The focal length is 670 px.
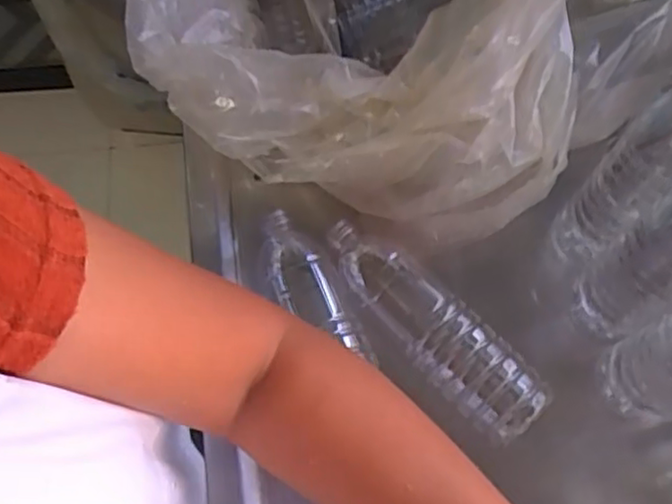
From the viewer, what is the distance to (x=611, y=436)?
51.7 cm

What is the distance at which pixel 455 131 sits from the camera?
1.654ft

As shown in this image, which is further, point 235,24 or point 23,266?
point 235,24

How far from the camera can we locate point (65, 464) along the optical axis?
0.262 metres

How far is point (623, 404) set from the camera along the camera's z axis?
0.502m

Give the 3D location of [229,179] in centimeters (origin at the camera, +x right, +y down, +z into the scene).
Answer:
(-9.7, -6.6, 61.2)

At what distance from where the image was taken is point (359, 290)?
1.725ft

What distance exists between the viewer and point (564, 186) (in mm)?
588

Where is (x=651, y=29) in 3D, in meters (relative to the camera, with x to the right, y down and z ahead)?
(0.245, -0.173, 0.522)

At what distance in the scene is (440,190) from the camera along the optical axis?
52.0 cm

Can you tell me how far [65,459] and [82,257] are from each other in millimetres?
79

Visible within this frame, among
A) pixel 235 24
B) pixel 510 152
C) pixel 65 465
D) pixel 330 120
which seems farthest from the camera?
pixel 235 24

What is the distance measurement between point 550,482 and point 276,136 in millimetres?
355

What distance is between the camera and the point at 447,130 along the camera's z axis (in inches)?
19.92

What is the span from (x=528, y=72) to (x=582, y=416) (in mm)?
267

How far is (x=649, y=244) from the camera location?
1.419 feet

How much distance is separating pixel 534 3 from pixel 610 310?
8.98 inches

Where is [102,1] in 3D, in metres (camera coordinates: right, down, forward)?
(-0.366, -0.393, 1.054)

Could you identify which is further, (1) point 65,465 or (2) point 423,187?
(2) point 423,187

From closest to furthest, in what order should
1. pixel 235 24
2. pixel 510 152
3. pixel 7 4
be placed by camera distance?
pixel 510 152 < pixel 235 24 < pixel 7 4

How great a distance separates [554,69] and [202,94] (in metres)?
0.279

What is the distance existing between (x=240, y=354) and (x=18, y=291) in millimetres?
119
